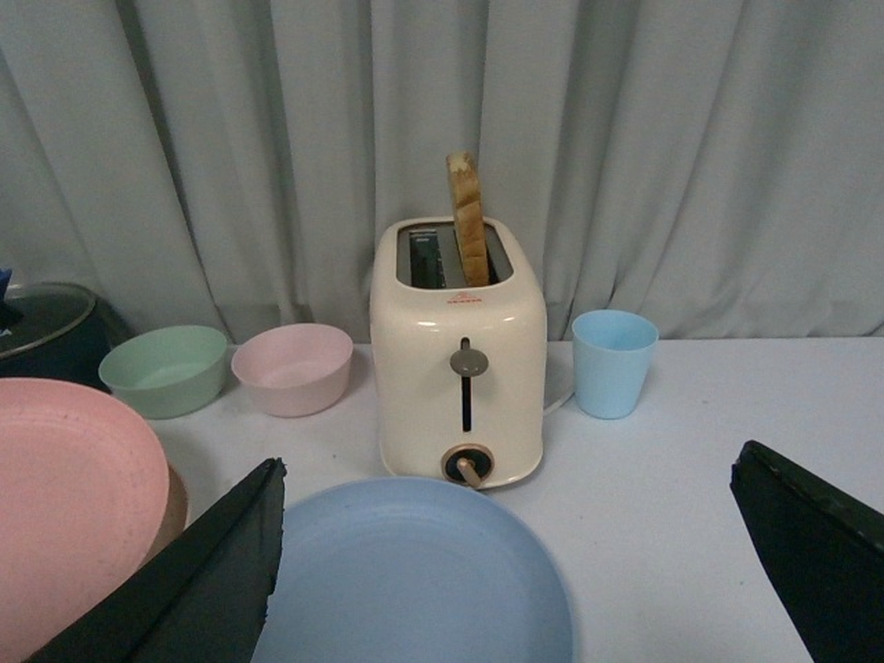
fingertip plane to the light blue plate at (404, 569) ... 16.8cm
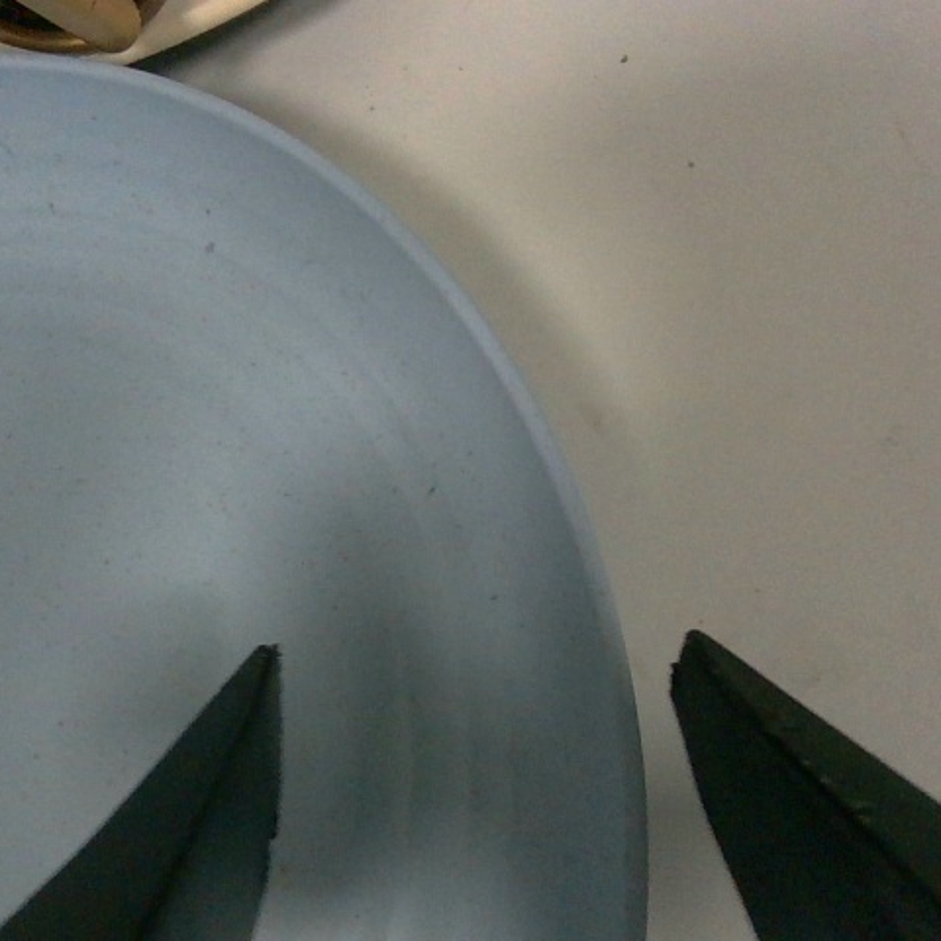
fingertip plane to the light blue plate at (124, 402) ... 4.5cm
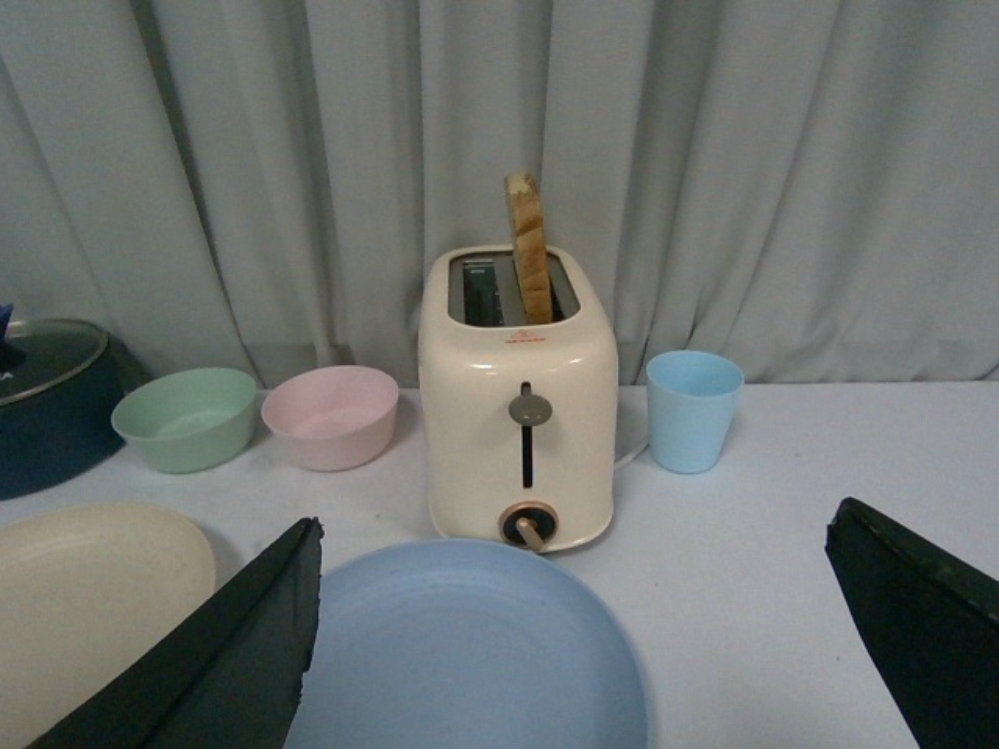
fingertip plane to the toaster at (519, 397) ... 23.1cm
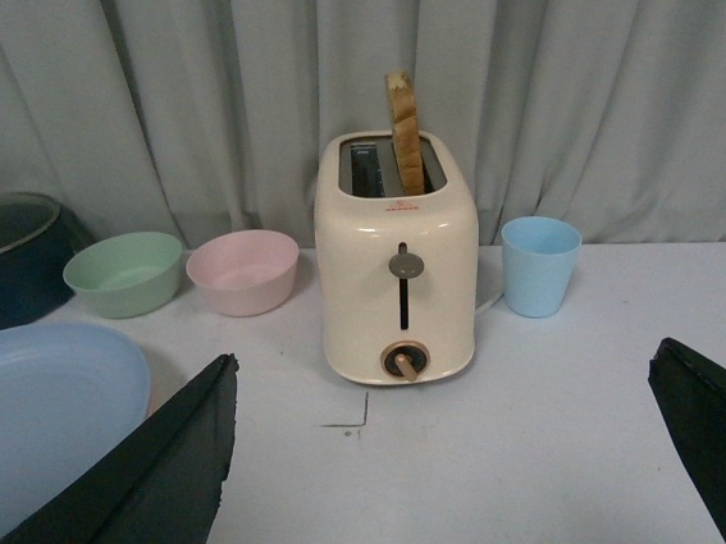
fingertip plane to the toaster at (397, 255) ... 22.9cm
